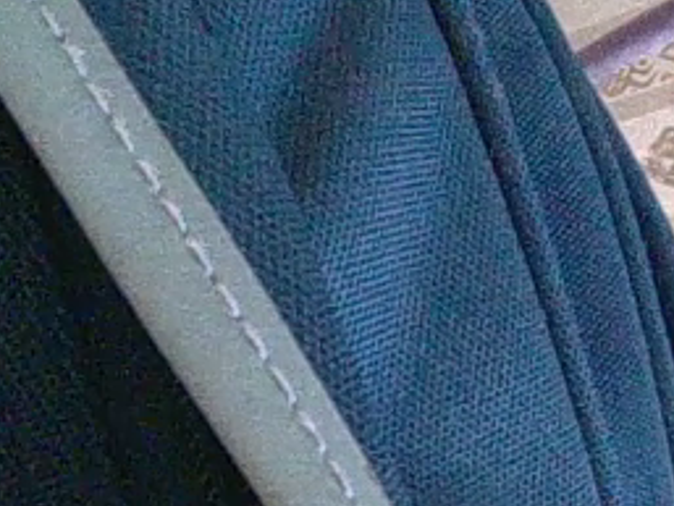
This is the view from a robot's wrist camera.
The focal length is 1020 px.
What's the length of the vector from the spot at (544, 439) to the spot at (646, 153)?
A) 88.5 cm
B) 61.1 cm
B) 61.1 cm
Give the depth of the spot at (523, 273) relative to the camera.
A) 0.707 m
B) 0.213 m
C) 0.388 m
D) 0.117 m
D) 0.117 m
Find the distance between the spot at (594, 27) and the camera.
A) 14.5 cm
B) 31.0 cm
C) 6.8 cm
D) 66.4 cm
D) 66.4 cm
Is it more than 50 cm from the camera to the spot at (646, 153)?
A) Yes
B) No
A) Yes
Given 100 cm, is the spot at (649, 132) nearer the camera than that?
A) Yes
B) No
A) Yes
